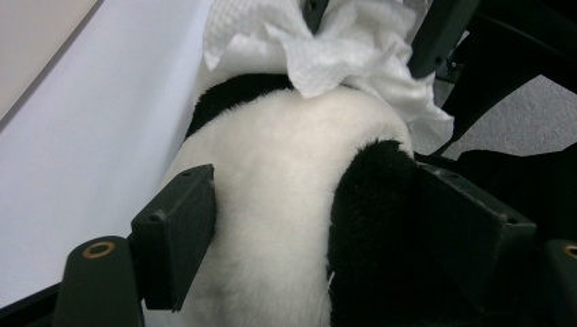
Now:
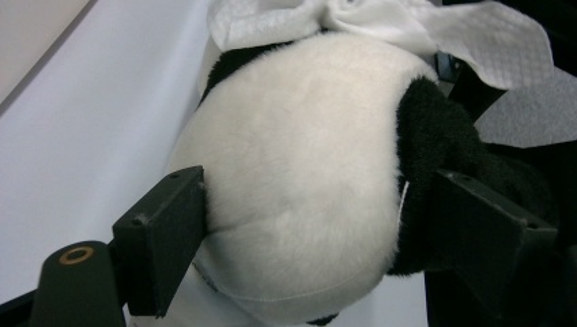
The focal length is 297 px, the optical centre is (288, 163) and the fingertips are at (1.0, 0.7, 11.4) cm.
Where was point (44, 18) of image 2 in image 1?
[47, 26]
